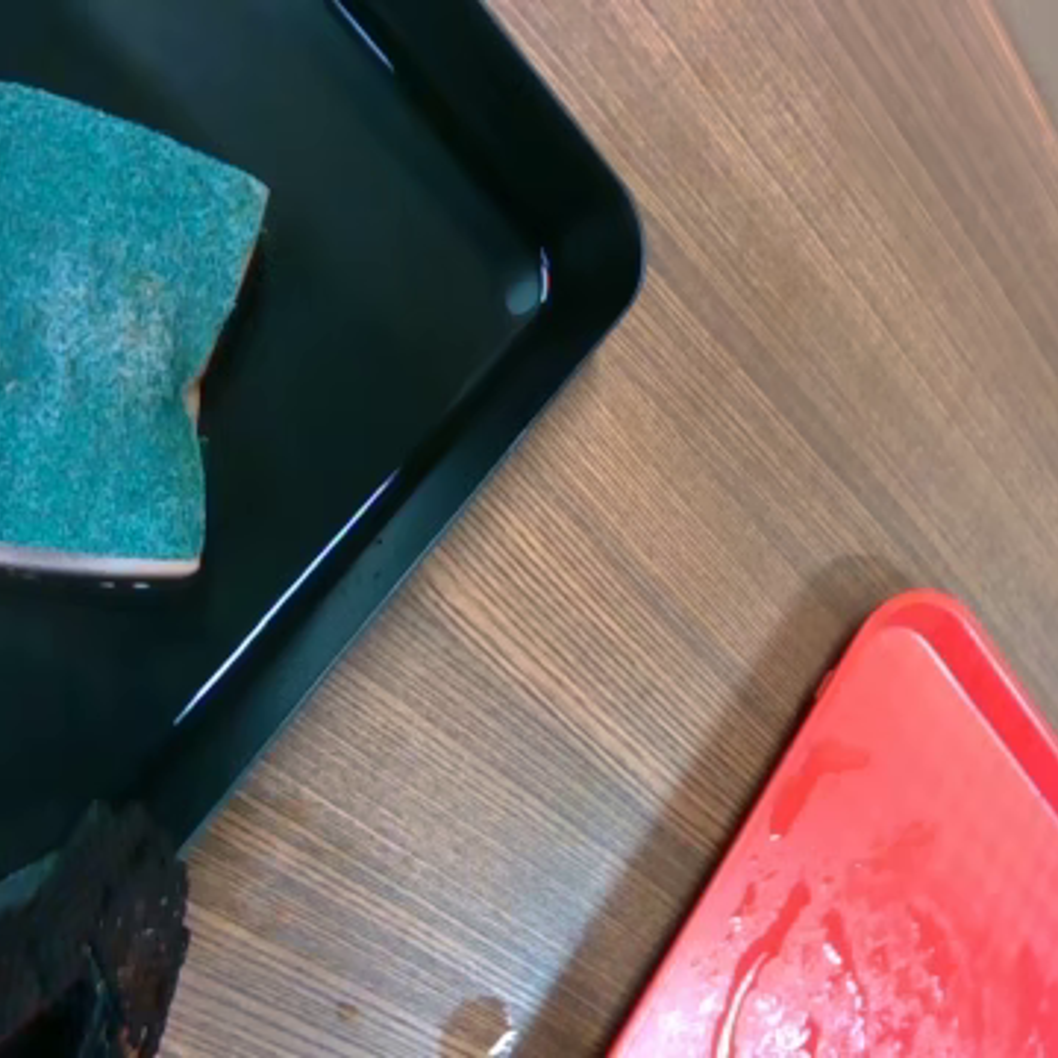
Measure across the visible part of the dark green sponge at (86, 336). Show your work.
Physical size ≈ 9.2 cm
Edges: (35, 569), (133, 125)
Apparent size = sqrt((133 - 35)^2 + (569 - 125)^2) = 455 px
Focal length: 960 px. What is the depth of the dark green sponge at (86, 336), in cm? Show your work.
Distance from the camera = focal length * physical size / apparent size = 960 * 9.2 / 455 = 19.4 cm
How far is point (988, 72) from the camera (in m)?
0.423
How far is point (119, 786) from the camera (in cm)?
21.7
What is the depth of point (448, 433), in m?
0.262
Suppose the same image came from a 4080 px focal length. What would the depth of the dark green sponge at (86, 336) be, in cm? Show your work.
Distance from the camera = focal length * physical size / apparent size = 4080 * 9.2 / 455 = 82.5 cm
